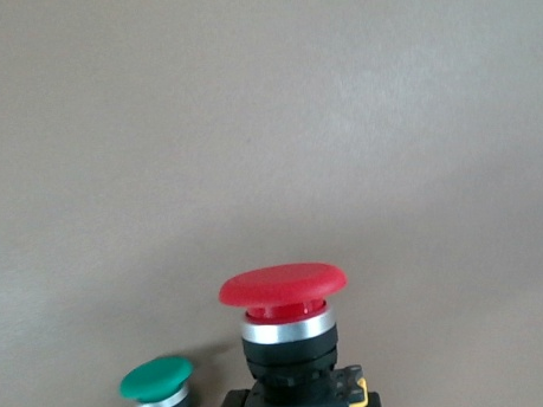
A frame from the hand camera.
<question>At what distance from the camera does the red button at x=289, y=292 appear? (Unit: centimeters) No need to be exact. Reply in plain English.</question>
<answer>The red button at x=289, y=292 appears at a camera distance of 13 centimeters.</answer>
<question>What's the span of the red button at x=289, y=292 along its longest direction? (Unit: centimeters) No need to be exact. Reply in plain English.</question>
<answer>Tip to tip, the red button at x=289, y=292 measures about 4 centimeters.</answer>
